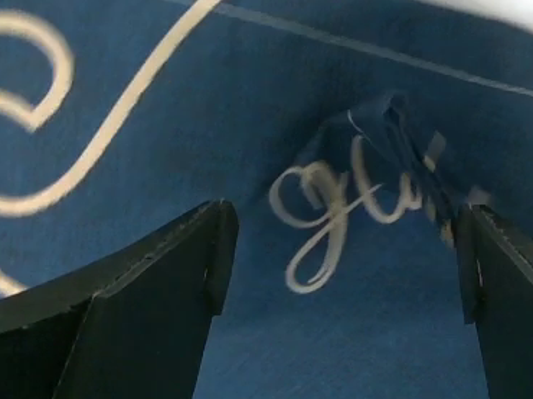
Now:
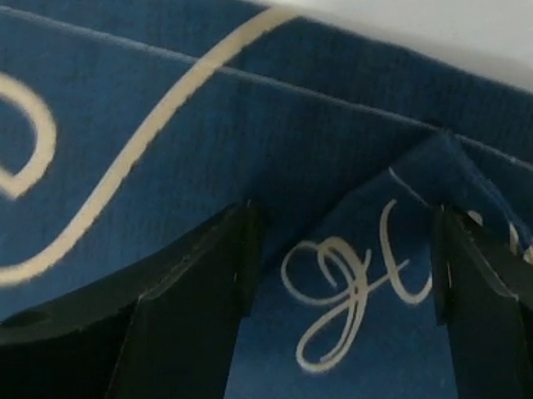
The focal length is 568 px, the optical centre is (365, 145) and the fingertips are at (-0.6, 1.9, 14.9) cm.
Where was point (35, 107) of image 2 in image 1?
[53, 44]
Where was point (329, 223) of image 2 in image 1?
[312, 149]
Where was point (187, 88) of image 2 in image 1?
[188, 25]
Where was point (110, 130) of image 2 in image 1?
[119, 65]
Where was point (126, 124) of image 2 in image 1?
[134, 59]
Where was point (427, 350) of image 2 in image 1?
[403, 265]
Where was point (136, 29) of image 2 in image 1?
out of view
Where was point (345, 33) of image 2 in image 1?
out of view
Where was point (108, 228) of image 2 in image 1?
[116, 158]
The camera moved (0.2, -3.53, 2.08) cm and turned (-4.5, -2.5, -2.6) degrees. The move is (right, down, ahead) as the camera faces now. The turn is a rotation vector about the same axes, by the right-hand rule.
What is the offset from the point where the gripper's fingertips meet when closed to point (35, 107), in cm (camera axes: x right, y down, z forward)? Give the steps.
Match in image 1: (53, 44)
Lens distortion: small
With the camera's turn undone = (53, 44) rotated by (4.5, 2.5, 2.6) degrees = (85, -13)
Disparity in y = -13 - 107 = -120 px
Pixels from centre = -13 - 145 = -158 px
Depth = (focal length * move down - pixels from centre * move ahead) / disparity = (568 * (-3.53) - (-158) * 2.08) / (-120) = (-2005.04 - (-328.64)) / (-120) = -1676.4 / (-120) = 14.0 cm
Right of the camera ≈ -8.3 cm
Down from the camera ≈ -1.0 cm
From the fingertips = (right, down, depth) - fingertips = (-8.3, -1.0, 14.0) - (-0.6, 1.9, 14.9) = (-7.7, -2.9, -0.9) cm
If I closed now, would that point be between the fingertips? no
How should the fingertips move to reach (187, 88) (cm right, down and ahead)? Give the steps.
Match in image 1: (188, 25)
Lens distortion: small
With the camera's turn undone = (188, 25) rotated by (4.5, 2.5, 2.6) degrees = (218, -28)
Disparity in y = -28 - 88 = -116 px
Pixels from centre = -28 - 145 = -173 px
Depth = (focal length * move down - pixels from centre * move ahead) / disparity = (568 * (-3.53) - (-173) * 2.08) / (-116) = (-2005.04 - (-359.84)) / (-116) = -1645.2 / (-116) = 14.2 cm
Right of the camera = (x - centre x) * depth / focal length = (187 - 365) * 14.2 / 568 = -4.5 cm
Down from the camera = (y - centre y) * depth / focal length = (88 - 145) * 14.2 / 568 = -1.4 cm
From the fingertips = (right, down, depth) - fingertips = (-4.5, -1.4, 14.2) - (-0.6, 1.9, 14.9) = (-3.9, -3.3, -0.7) cm
If I closed now, would that point be between the fingertips? no
